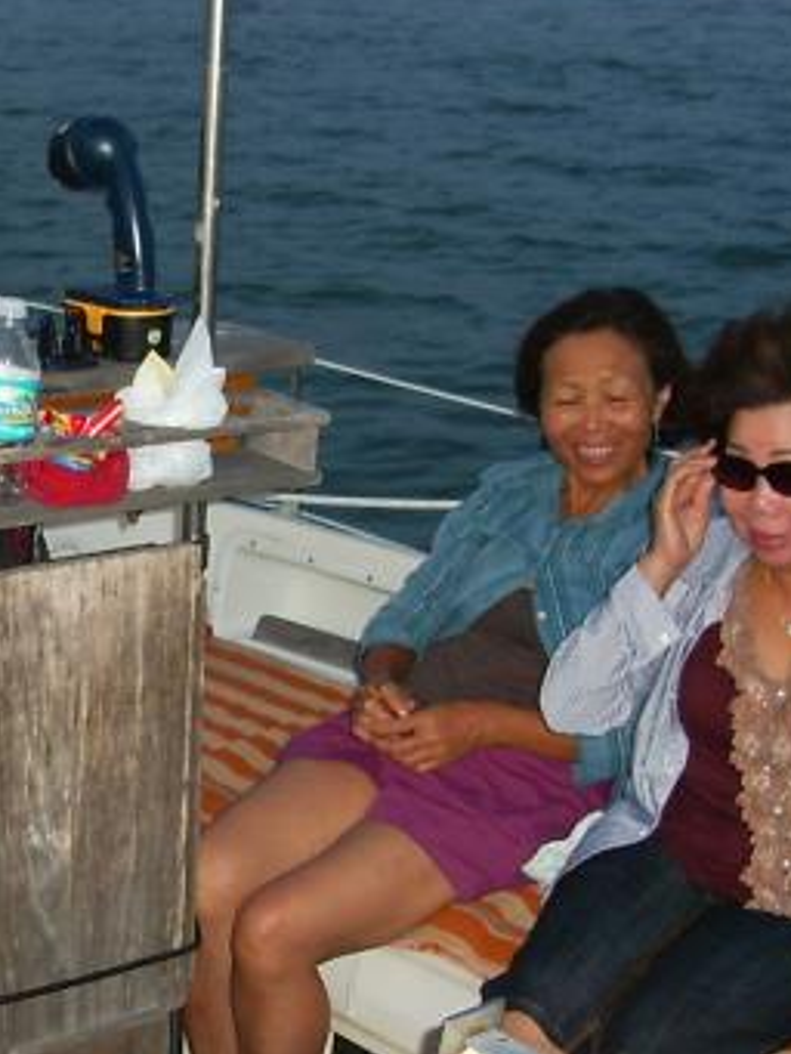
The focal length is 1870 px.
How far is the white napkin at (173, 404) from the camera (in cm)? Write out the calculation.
Opposite edges: (196, 318), (196, 484)
Real span ~ 21.8 cm
Span in pixels = 484 - 318 = 166 px
Depth = focal length * real span / span in pixels = 1870 * 21.8 / 166 = 245.6 cm
